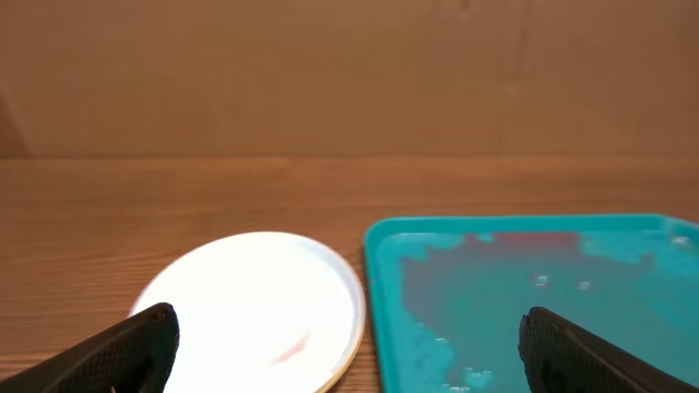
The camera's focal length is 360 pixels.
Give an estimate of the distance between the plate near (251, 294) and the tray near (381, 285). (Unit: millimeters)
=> About 120 millimeters.
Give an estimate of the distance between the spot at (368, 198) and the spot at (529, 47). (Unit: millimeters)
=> About 357 millimeters.
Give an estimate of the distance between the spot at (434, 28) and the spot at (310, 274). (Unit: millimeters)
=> About 415 millimeters.
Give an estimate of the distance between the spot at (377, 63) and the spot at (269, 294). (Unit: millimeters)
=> About 391 millimeters.
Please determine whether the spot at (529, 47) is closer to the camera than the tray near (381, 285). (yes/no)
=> No.
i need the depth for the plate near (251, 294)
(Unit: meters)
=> About 0.316 meters.
